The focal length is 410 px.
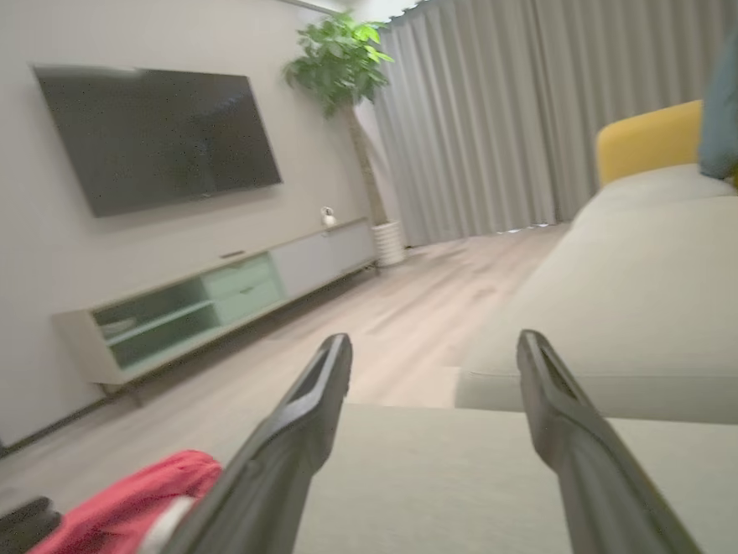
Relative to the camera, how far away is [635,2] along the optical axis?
9.240ft

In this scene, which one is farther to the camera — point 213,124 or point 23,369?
point 213,124

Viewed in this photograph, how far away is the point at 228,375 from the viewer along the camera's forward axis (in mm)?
2067

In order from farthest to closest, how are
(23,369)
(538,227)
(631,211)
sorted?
1. (538,227)
2. (23,369)
3. (631,211)

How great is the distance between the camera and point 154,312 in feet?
7.21

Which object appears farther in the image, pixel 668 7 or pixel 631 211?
pixel 668 7

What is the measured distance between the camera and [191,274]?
228.1cm

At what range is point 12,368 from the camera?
6.418 ft

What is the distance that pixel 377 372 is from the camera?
1.56 m

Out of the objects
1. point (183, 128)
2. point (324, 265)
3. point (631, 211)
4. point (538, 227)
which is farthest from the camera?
point (538, 227)

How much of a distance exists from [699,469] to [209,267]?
2.36m

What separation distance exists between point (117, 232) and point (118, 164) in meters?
0.34

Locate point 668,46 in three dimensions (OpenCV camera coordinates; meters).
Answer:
(2.133, -1.664, 2.766)

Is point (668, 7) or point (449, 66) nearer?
point (668, 7)

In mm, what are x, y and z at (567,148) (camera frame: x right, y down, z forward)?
(1652, -1075, 3342)

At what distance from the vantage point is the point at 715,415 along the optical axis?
1.329ft

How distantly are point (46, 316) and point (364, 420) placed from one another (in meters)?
2.16

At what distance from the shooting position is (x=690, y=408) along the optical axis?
1.385ft

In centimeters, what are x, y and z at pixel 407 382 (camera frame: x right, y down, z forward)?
(13.2, 36.7, 141.2)

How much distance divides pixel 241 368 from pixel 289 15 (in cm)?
284.6

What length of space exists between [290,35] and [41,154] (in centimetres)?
209.2

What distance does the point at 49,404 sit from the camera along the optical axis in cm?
204.0

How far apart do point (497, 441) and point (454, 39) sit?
3983 millimetres
